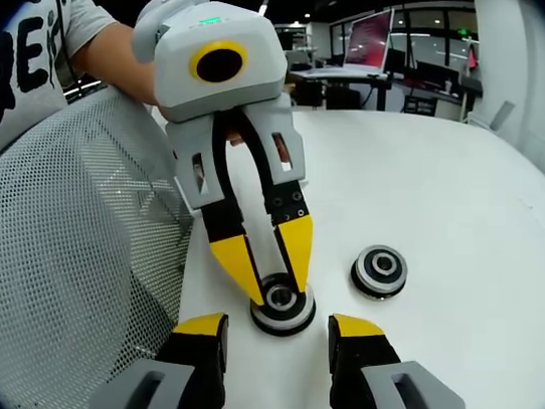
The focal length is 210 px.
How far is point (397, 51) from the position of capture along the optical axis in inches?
61.99

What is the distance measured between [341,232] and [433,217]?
0.119 m

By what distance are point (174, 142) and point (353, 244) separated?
163 millimetres

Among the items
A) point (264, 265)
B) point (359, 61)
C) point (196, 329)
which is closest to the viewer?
point (196, 329)

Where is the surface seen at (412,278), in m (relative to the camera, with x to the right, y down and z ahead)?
(0.115, 0.061, 0.140)

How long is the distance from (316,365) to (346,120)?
493 mm

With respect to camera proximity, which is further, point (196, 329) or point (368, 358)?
point (196, 329)

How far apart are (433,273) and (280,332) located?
138mm

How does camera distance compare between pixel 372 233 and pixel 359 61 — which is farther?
pixel 359 61

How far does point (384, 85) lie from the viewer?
53.0 cm

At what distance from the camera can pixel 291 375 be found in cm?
9.9

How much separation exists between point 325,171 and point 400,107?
174.5cm

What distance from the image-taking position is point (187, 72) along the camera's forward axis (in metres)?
0.084

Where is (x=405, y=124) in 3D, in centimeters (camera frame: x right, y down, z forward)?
(35.0, -21.6, 45.4)

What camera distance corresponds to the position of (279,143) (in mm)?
130

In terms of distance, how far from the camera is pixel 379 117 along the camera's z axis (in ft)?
1.603

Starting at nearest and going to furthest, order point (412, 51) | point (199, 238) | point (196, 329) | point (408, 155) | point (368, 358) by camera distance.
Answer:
point (368, 358)
point (196, 329)
point (199, 238)
point (408, 155)
point (412, 51)

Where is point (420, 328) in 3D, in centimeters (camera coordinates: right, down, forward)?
(10.7, 8.9, 10.6)

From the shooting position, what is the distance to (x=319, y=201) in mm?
226

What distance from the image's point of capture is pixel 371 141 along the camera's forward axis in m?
0.352

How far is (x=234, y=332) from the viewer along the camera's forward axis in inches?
4.92

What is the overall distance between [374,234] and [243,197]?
146mm

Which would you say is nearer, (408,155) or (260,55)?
(260,55)
